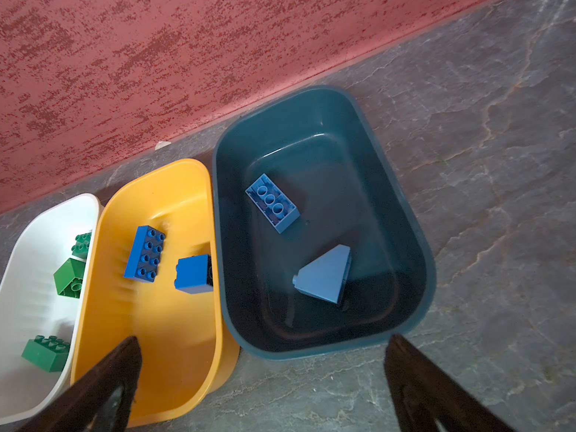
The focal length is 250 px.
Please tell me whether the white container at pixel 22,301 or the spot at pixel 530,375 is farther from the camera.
white container at pixel 22,301
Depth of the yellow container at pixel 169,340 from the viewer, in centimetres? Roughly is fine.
27
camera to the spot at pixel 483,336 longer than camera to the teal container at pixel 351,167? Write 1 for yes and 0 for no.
0
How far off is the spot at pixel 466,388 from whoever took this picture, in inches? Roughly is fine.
8
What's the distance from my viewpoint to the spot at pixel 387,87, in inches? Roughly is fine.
13
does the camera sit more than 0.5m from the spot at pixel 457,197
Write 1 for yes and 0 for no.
0
